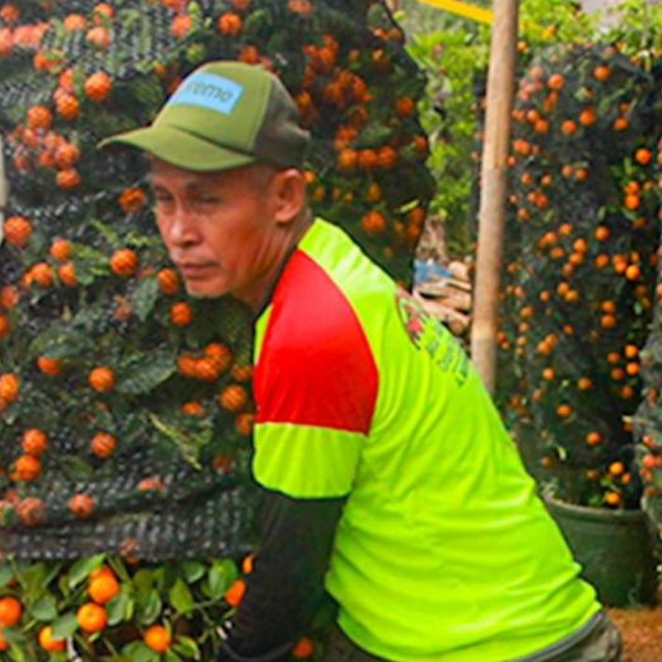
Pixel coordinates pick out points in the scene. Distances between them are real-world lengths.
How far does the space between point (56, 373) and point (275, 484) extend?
0.56 m

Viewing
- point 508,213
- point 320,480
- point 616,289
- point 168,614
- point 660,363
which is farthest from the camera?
point 508,213

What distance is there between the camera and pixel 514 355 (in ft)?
23.2

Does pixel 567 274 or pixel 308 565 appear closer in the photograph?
pixel 308 565

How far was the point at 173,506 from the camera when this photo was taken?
251cm

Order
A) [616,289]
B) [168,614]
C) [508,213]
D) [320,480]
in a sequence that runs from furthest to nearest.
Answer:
1. [508,213]
2. [616,289]
3. [168,614]
4. [320,480]

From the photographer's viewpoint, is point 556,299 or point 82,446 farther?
point 556,299

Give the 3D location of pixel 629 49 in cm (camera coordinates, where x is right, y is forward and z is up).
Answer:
(133, 629, 126)

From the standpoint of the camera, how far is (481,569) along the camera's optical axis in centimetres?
225

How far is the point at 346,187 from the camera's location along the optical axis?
2729mm

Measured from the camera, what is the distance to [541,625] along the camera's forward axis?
2.27 m

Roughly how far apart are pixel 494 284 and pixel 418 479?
3289mm

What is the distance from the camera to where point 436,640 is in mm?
2242

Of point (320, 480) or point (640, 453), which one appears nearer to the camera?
point (320, 480)

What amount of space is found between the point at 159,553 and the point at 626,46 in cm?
450

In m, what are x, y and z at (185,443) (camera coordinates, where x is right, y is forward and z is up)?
(-0.26, 2.48, -0.20)

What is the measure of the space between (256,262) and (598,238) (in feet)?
13.1

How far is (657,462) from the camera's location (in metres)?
4.56

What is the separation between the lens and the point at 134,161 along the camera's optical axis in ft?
8.29

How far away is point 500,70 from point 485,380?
3.80 feet

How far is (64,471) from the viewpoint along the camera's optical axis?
8.33ft

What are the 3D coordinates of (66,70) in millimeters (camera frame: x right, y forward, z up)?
(-467, 2500, 460)

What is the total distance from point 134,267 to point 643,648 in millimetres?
4194
